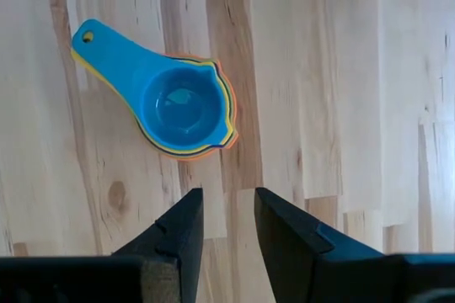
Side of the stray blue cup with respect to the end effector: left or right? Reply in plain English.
From what I can see, left.
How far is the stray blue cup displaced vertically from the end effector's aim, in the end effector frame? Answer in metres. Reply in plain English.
0.025 metres up.
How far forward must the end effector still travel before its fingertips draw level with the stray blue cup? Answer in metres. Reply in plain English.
About 0.132 metres.
